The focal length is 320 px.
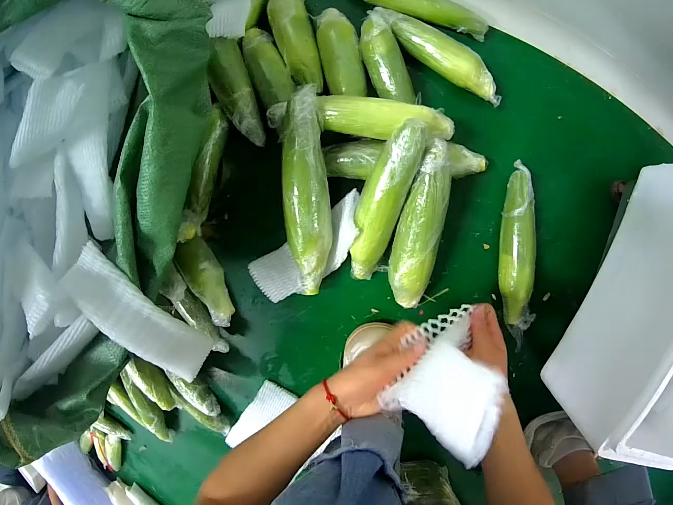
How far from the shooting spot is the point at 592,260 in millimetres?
412

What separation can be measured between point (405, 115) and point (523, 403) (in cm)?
51.4

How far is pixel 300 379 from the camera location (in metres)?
0.521

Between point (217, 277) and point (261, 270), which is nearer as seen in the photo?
point (217, 277)

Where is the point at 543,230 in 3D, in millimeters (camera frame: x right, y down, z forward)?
(311, -39, 418)

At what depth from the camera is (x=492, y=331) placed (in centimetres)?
32.6

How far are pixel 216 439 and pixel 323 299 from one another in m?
0.463

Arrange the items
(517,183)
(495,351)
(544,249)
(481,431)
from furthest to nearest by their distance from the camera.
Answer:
(544,249) > (517,183) > (495,351) > (481,431)

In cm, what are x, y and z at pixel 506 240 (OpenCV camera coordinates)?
(23.2, -2.0, 40.1)

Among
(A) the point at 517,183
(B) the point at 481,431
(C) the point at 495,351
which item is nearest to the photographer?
(B) the point at 481,431

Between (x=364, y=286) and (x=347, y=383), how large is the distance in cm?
18.2

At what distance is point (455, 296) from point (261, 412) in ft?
1.272

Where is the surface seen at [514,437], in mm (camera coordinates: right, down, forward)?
(193, 207, 277)

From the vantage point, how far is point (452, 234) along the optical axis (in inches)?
17.66

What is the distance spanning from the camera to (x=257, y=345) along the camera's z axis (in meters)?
0.526

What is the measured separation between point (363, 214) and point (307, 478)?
0.978 ft

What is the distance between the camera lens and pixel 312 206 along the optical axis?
0.393m

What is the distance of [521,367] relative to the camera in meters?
0.458

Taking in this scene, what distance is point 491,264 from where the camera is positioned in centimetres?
44.4

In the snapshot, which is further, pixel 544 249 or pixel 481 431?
pixel 544 249

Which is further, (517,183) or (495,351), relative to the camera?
(517,183)

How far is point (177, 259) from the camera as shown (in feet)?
1.363

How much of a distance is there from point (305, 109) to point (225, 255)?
274 millimetres
